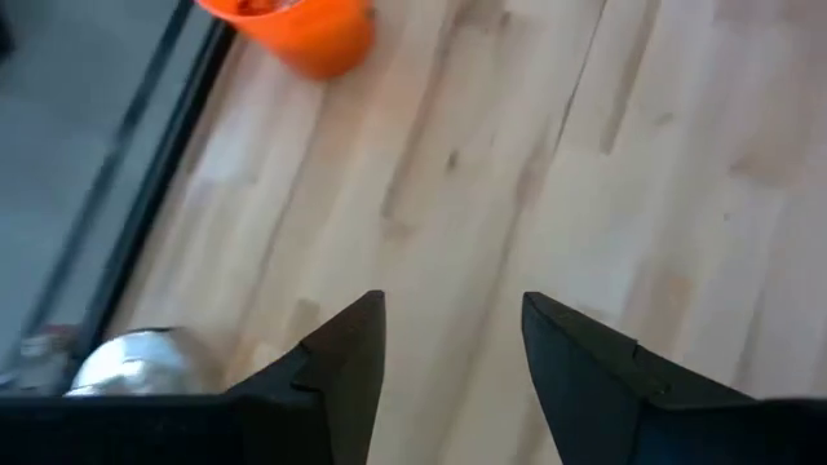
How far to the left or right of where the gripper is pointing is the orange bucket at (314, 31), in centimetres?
left: 9.5
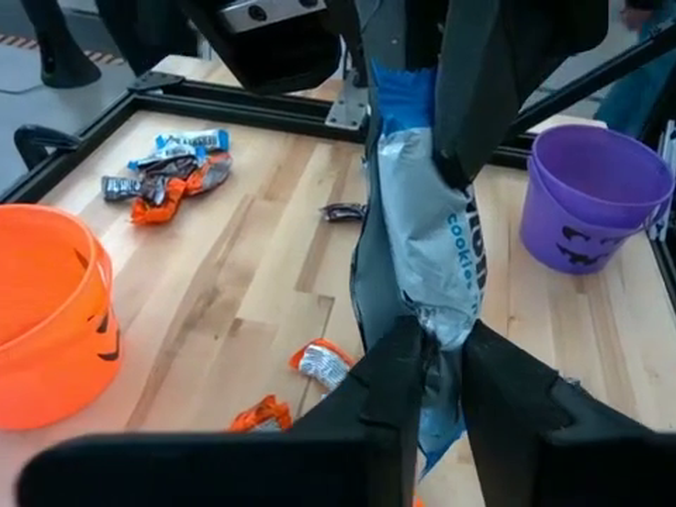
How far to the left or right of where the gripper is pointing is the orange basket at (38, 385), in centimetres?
left: 25.3
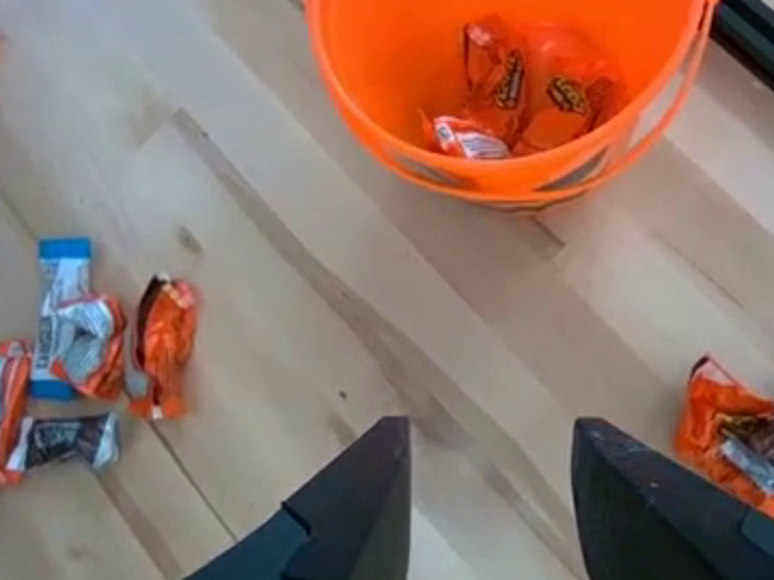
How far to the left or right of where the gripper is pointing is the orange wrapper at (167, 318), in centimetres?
left: 15.9
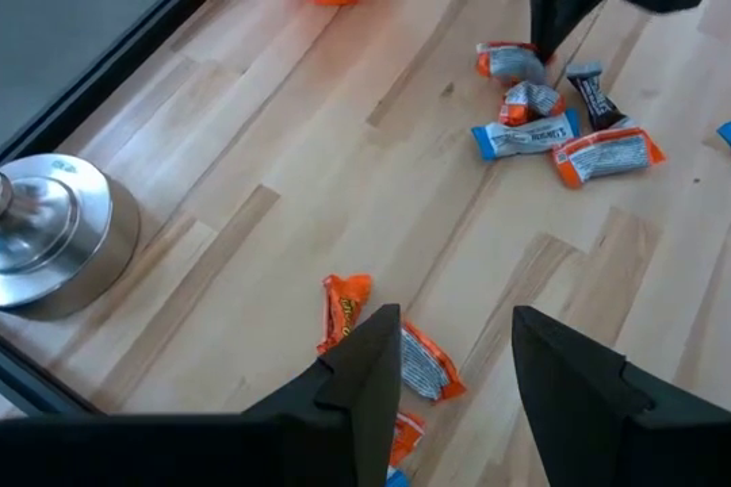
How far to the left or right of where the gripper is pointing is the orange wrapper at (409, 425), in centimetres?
left: 1.6
